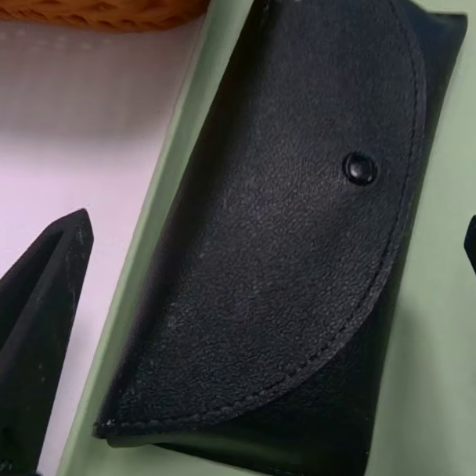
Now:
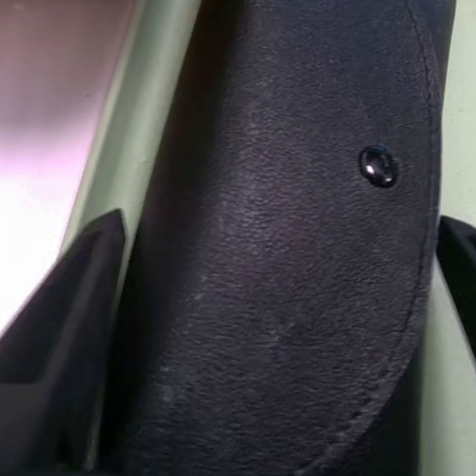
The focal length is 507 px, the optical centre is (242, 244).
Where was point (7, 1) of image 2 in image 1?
[99, 38]
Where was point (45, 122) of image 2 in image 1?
[126, 134]
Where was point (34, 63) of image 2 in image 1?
[118, 87]
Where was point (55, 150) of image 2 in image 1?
[132, 156]
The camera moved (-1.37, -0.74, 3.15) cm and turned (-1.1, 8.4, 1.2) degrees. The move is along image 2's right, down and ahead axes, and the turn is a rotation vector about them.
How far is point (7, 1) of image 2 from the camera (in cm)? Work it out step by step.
In image 1: (99, 38)
Lens distortion: small
Corrected for the turn = (99, 38) rotated by (1.1, -8.4, -1.2) degrees = (8, 19)
Disparity in y = 19 - 1 = 18 px
Pixels from centre = 19 - 244 = -225 px
Depth = (focal length * move down - pixels from centre * move ahead) / disparity = (507 * (-0.74) - (-225) * 3.15) / 18 = (-375.18 - (-708.75)) / 18 = 333.57 / 18 = 18.5 cm
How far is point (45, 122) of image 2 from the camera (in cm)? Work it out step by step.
In image 1: (126, 134)
Lens distortion: small
Corrected for the turn = (126, 134) rotated by (1.1, -8.4, -1.2) degrees = (41, 122)
Disparity in x = 41 - 45 = -4 px, too small to triangulate
Estimated depth ~ 16.1 cm
